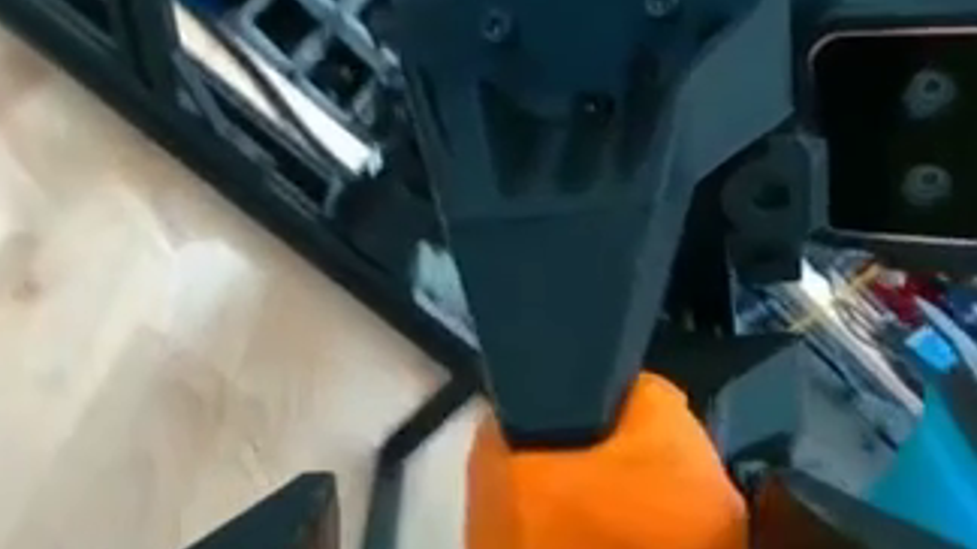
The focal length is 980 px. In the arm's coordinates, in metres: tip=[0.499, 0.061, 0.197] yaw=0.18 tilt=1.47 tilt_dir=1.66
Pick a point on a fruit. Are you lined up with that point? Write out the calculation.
Fruit: pixel (604, 547)
Going straight down, the gripper lands at: (545, 508)
Error right in the picture ≈ 0.006 m
Error up in the picture ≈ -0.004 m
Picture right, in the arm's axes = (cos(yaw), sin(yaw)) = (cos(0.18), sin(0.18)) = (0.984, 0.179)
Picture up, in the arm's axes = (-sin(yaw), cos(yaw)) = (-0.179, 0.984)
Move = error right × picture right + error up × picture up = 0.006 × (0.984, 0.179) + (-0.004) × (-0.179, 0.984) = (0.007, -0.003) m
Goal = tip + move = (0.499, 0.061) + (0.007, -0.003) = (0.506, 0.058) m
Length of the move = √(0.007² + (-0.003)²) = 0.008 m
Lined up (within 0.02 m)? 0.008 < 0.02, so yes
